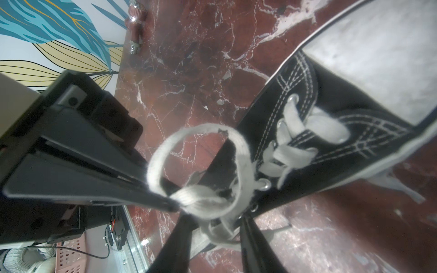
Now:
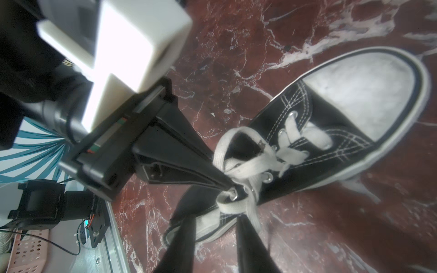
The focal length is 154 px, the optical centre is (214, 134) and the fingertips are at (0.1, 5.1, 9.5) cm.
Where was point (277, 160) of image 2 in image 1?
[274, 163]
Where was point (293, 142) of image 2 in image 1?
[295, 137]
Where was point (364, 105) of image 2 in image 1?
[396, 74]
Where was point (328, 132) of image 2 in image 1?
[342, 120]
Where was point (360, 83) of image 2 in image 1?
[385, 41]
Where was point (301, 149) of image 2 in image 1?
[306, 146]
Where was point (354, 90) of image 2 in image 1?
[378, 54]
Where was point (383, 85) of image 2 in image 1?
[426, 36]
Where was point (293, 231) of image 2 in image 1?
[308, 238]
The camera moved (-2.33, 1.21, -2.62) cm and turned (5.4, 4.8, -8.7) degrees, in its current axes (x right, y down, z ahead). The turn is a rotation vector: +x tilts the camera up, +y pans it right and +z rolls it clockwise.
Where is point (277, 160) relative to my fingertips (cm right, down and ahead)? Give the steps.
Match in image 1: (274, 163)
Lens distortion: small
Without the rotation = (274, 163) rotated by (-5.4, -4.8, 8.7) degrees = (255, 185)
Shift in y = 185 - 160 = 25 px
Pixels from centre = 185 - 134 = 51 px
Depth = (focal length · move down - pixels from centre · move ahead) / shift = (154 · 1.21 - 51 · (-2.62)) / 25 = (186.34 - (-133.62)) / 25 = 319.96 / 25 = 12.8 cm
Right of the camera ≈ 5.2 cm
Down from the camera ≈ 2.0 cm
Offset = (right, down, depth) - fingertips = (5.2, 2.0, 12.8) - (0.1, 5.1, 9.5) = (5.1, -3.1, 3.3) cm
Between the fingers? no
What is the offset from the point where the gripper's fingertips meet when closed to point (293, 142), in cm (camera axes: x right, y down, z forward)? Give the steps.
Match in image 1: (295, 137)
Lens distortion: small
Without the rotation = (295, 137) rotated by (-5.4, -4.8, 8.7) degrees = (278, 162)
Shift in y = 162 - 142 = 20 px
Pixels from centre = 162 - 134 = 28 px
Depth = (focal length · move down - pixels from centre · move ahead) / shift = (154 · 1.21 - 28 · (-2.62)) / 20 = (186.34 - (-73.36)) / 20 = 259.7 / 20 = 13.0 cm
Right of the camera = (x - centre x) · depth / focal length = (293 - 214) · 13.0 / 154 = 6.7 cm
Down from the camera = (y - centre y) · depth / focal length = (142 - 134) · 13.0 / 154 = 0.7 cm
Offset = (right, down, depth) - fingertips = (6.7, 0.7, 13.0) - (0.1, 5.1, 9.5) = (6.6, -4.4, 3.5) cm
Between the fingers? no
